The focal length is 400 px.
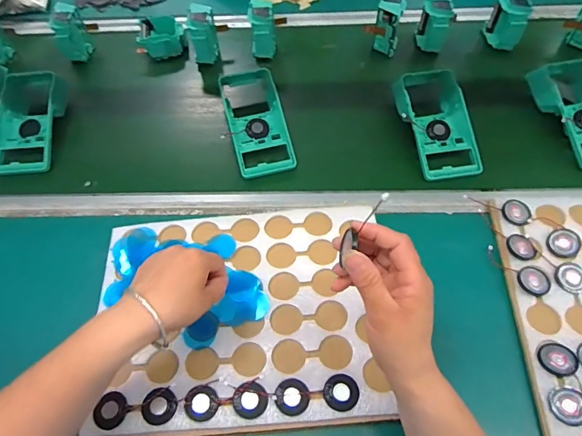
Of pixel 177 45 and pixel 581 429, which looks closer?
pixel 581 429

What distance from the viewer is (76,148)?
62.8 centimetres

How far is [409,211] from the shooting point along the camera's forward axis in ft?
1.728

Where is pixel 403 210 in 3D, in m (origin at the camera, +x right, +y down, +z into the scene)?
(0.146, -0.007, 0.526)

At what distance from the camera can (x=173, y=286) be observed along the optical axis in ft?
1.065

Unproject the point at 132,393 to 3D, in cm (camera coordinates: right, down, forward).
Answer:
(-15.8, 17.6, 38.0)

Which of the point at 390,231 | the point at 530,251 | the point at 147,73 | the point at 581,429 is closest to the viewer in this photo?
the point at 390,231

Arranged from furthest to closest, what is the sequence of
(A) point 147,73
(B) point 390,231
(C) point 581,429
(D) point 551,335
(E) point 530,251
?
(A) point 147,73
(E) point 530,251
(D) point 551,335
(C) point 581,429
(B) point 390,231

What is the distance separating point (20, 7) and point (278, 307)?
863 millimetres

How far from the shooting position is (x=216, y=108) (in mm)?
717

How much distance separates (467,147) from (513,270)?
196mm

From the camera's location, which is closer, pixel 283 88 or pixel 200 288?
pixel 200 288

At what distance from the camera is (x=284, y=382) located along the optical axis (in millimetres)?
382

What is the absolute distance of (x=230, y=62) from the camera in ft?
2.520

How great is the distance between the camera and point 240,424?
0.363 meters

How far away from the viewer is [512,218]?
0.510 meters

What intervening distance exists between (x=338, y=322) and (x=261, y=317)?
83 millimetres

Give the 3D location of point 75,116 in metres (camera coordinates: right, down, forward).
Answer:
(-0.367, -0.171, 0.689)

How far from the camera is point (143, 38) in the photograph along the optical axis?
734 millimetres

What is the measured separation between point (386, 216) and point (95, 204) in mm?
397

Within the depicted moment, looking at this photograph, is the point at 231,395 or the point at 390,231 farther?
the point at 231,395

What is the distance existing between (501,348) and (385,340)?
19.7cm

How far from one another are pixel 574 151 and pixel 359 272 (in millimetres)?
462
